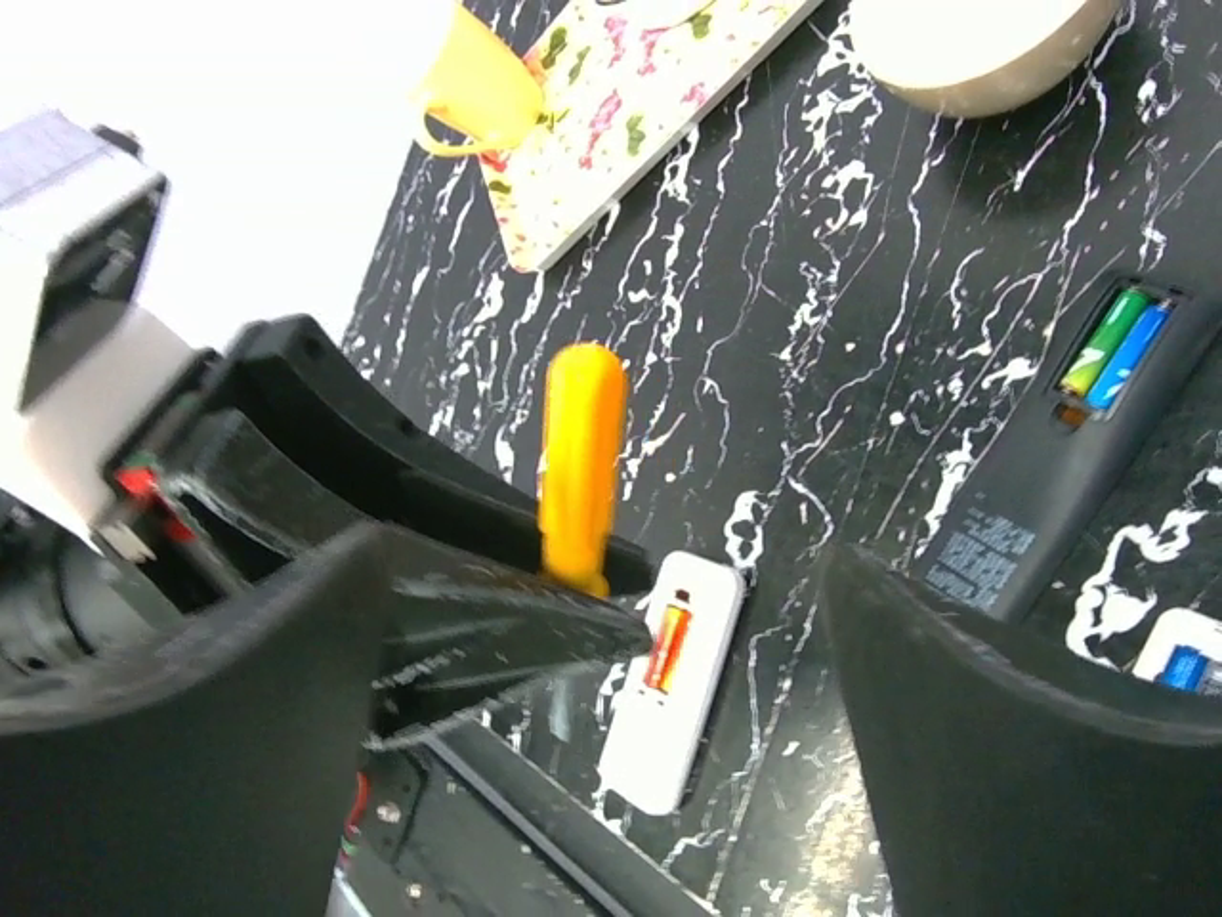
Q1. If the arm swaps the places of the green battery located at (1131, 304) and the white remote control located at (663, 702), which way does the white remote control travel in the image, right or left?
A) right
B) left
A1. A

Q2. If you numbered the white remote control and the green battery located at (1131, 304) from left to right, which would get number 1: the white remote control or the green battery located at (1131, 304)?
A) the white remote control
B) the green battery
A2. A

Q3. If objects were handed over in order from the top of the image to the bottom, which of the white remote control or the green battery located at (1131, 304) would be handed over last?
A) the green battery
B) the white remote control
A3. B

